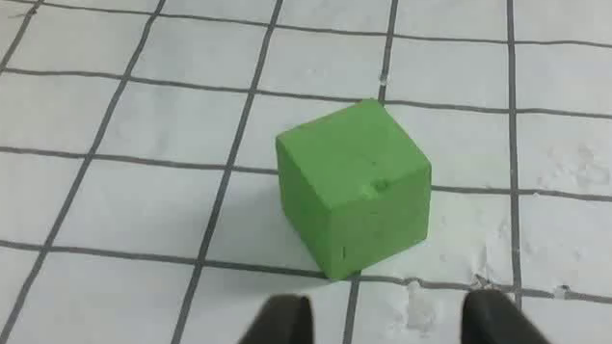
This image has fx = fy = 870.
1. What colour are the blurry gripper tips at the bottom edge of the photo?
The gripper tips are black.
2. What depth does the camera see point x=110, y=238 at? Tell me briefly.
That's 27.9 cm.
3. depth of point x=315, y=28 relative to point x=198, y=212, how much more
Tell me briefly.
Close to 6.5 cm.
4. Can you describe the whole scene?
A single green cube sits on a white surface marked with a grid of lines. The surface has a few scuffs and worn patches. Two blurry gripper tips show at the bottom edge.
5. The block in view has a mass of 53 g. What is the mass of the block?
53 g
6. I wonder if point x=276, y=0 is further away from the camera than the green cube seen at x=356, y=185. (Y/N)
Y
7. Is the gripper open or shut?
Open
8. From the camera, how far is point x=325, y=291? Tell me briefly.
Estimated at 26.1 cm.
